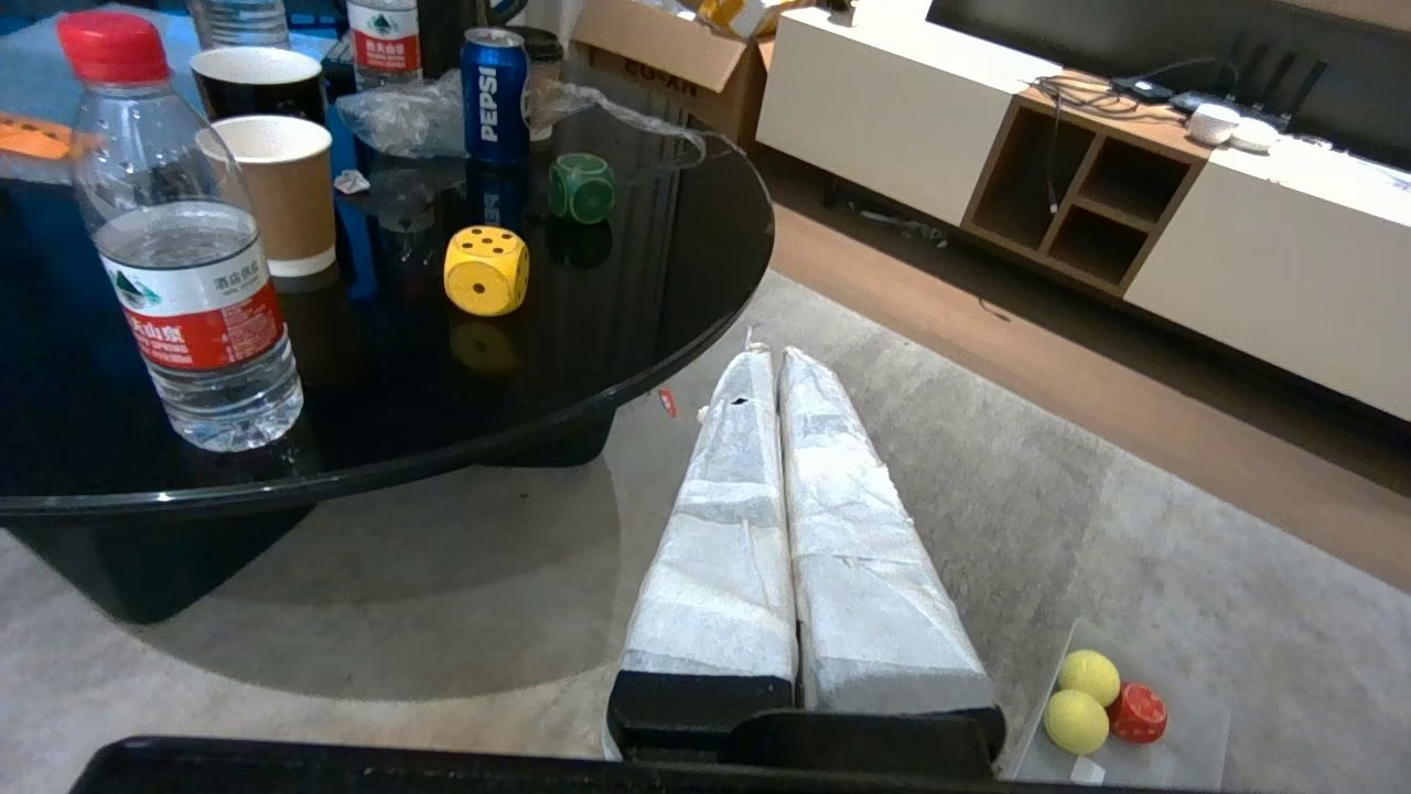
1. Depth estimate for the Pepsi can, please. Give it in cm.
67.8 cm.
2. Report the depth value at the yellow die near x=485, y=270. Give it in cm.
49.5 cm.
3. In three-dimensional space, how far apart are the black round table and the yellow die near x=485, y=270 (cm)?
10.1 cm.
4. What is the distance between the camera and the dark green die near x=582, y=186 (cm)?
63.0 cm.
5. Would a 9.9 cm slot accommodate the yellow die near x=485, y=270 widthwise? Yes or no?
Yes.
